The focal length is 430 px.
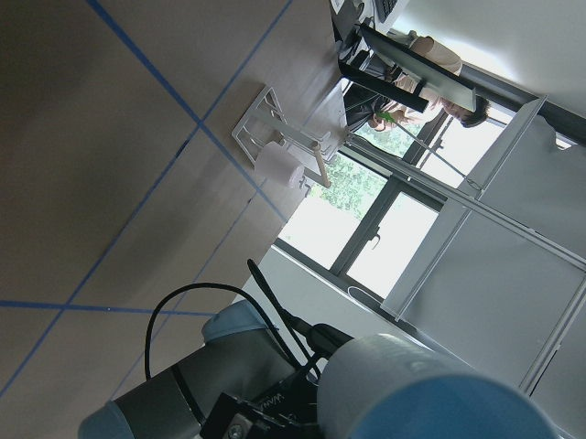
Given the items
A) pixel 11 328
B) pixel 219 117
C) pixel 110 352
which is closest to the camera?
pixel 11 328

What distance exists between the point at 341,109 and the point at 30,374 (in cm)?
106.8

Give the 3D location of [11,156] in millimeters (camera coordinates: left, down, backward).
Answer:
(326, -76, -491)

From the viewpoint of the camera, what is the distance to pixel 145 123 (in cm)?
64.7

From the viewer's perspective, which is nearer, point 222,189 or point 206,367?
point 206,367

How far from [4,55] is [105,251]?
379mm

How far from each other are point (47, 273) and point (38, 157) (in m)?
0.207

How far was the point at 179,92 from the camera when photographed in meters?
0.675

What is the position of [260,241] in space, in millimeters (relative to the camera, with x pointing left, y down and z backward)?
(107, 65, -1383)

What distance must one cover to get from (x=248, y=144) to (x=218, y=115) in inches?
6.46

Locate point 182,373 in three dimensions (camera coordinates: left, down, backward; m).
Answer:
(0.119, 0.163, -0.457)

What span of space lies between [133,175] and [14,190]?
0.629 feet

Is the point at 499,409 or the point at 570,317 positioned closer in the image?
the point at 499,409

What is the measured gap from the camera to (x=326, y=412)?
0.613 feet

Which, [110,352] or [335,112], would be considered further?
[335,112]

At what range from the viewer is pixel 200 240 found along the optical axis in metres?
1.016

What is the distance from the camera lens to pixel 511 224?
1.361 metres

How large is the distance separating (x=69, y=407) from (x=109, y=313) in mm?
258

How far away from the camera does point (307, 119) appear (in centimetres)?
117.1

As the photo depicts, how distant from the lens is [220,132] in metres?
0.836

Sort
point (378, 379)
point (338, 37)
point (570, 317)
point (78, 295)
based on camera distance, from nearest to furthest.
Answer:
point (378, 379) < point (78, 295) < point (338, 37) < point (570, 317)

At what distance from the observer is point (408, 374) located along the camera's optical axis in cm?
16.2

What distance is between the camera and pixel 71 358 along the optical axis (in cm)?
82.3
